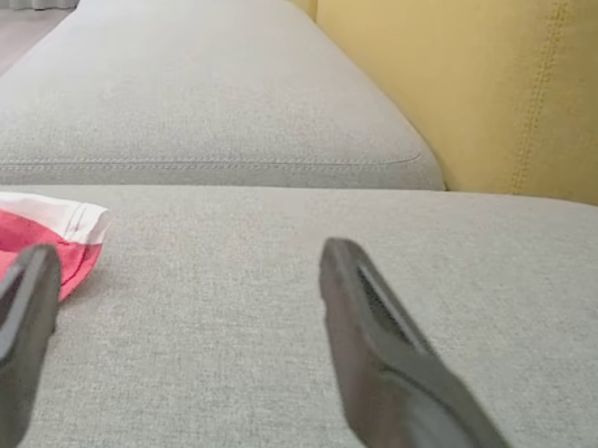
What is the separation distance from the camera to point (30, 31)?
285.7 centimetres

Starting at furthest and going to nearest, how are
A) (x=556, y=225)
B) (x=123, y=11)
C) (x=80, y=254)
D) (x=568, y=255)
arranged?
(x=123, y=11), (x=556, y=225), (x=568, y=255), (x=80, y=254)

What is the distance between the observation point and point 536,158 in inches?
26.05

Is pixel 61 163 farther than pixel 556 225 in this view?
Yes

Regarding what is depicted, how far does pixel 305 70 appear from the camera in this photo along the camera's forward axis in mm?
882

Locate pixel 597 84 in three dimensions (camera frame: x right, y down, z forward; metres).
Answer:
(0.262, -0.126, 0.622)

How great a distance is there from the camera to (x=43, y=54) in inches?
36.63

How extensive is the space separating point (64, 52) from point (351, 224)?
647mm

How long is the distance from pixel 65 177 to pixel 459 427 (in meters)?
0.601

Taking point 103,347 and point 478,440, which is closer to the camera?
point 478,440

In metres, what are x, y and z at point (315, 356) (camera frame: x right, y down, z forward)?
(0.007, 0.061, 0.302)

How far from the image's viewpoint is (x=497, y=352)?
324mm

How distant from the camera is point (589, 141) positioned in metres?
0.644

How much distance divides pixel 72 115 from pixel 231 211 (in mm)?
332

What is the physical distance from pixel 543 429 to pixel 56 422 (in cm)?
19.8

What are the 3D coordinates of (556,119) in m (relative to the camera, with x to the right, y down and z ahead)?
(0.234, -0.098, 0.641)

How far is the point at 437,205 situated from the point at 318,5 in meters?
1.211

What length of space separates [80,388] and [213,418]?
2.28 inches

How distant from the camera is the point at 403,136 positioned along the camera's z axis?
73.3 centimetres

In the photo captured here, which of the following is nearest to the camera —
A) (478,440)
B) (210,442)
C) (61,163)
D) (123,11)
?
(478,440)

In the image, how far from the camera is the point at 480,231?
45.2 centimetres

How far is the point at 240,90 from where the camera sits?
76.2 cm

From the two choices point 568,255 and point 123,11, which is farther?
point 123,11
